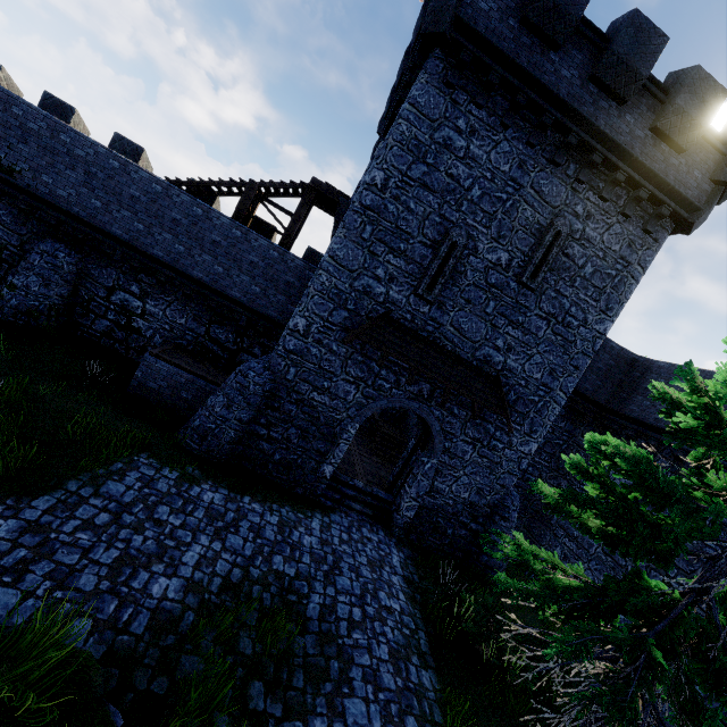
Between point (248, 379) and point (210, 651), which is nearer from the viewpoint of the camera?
point (210, 651)

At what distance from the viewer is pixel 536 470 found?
16.7m

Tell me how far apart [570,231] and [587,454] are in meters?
9.95

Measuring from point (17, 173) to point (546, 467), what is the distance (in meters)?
23.4

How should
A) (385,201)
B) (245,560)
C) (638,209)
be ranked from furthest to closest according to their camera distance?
(638,209)
(385,201)
(245,560)

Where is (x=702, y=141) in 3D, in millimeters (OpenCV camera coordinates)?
(10618, -6954, 11383)

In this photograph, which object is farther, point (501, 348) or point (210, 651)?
point (501, 348)

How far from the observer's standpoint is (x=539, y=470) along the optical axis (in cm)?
1672

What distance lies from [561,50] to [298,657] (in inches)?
641

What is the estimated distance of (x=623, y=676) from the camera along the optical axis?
432cm

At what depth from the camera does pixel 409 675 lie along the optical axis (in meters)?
7.21

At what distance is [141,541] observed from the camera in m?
6.89

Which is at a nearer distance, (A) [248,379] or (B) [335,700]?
(B) [335,700]

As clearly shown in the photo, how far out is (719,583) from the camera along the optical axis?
480 cm

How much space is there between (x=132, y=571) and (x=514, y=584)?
6217 millimetres

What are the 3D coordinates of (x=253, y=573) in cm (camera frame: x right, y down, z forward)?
(-233, 446, 773)

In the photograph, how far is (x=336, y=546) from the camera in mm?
9992

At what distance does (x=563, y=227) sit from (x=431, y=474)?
9.20m

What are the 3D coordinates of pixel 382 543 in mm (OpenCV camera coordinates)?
(595, 5715, 11539)

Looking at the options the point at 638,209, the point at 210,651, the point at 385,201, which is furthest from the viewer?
the point at 638,209

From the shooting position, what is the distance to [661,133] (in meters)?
11.0

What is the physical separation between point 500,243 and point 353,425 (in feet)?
24.7

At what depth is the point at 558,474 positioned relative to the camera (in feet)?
54.7
